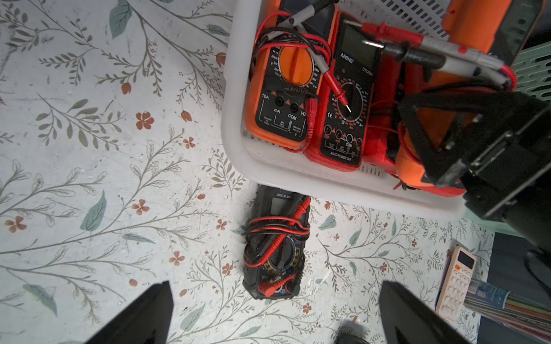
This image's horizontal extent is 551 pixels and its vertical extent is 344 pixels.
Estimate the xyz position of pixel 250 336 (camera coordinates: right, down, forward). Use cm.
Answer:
(-3.1, 19.0, 27.7)

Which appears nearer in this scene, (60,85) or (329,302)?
(60,85)

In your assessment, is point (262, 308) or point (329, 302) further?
point (329, 302)

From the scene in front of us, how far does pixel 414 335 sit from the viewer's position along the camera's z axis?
0.074m

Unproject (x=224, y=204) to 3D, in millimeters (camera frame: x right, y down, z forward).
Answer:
(-60, 35, 257)

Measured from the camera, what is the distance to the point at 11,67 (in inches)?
6.81

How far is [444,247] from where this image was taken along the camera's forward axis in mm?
482

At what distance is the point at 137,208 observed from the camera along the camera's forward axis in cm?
21.7

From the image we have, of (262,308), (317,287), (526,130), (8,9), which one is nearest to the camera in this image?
(526,130)

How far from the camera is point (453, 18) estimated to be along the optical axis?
0.595 ft

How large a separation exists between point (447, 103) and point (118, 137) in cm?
28.3

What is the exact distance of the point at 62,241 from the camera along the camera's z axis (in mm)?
191

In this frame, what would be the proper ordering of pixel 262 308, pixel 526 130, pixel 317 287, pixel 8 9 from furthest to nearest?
pixel 317 287, pixel 262 308, pixel 8 9, pixel 526 130

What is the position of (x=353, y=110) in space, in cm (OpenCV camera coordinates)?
(10.2, -7.7, 29.5)

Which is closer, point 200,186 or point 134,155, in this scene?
point 134,155

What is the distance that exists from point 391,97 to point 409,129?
13.3 centimetres

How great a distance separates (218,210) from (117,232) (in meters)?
0.097

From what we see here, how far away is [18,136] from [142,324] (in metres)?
0.203

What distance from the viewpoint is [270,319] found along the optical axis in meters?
0.291

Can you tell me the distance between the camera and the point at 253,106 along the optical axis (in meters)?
0.225

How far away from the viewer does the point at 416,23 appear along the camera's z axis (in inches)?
12.16

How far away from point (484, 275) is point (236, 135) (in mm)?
742
